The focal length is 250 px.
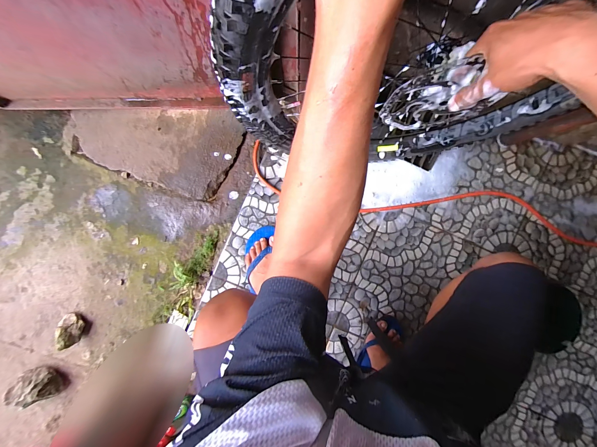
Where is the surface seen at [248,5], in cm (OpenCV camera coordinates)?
(-4.8, -20.9, 24.4)

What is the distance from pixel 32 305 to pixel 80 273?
15.6 cm

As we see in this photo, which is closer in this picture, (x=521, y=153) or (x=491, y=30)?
(x=491, y=30)

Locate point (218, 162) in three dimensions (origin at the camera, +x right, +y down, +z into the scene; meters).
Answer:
(-0.240, -0.184, 0.760)

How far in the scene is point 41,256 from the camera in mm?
745

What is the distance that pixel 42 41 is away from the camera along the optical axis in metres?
0.463

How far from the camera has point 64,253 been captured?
74.3 cm

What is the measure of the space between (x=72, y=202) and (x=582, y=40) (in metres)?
1.064

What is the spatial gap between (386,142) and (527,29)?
0.427m

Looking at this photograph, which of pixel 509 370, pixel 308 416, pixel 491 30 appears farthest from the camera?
pixel 509 370

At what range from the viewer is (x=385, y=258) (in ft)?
2.529

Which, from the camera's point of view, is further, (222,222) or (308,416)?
(222,222)

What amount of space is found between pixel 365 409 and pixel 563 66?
0.381 meters

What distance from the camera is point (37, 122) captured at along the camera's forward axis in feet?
2.390

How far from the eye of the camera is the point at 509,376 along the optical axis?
0.478 meters

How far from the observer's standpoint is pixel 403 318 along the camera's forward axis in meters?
0.766

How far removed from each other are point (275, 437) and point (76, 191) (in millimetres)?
880

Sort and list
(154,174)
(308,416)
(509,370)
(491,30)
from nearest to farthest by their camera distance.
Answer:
(308,416), (491,30), (509,370), (154,174)

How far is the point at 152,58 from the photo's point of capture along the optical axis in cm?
50.8

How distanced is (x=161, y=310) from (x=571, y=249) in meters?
1.258

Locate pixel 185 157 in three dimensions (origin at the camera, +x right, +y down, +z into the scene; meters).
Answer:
(-0.335, -0.197, 0.755)

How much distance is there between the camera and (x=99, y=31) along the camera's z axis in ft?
1.436

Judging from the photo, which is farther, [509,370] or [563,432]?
[563,432]
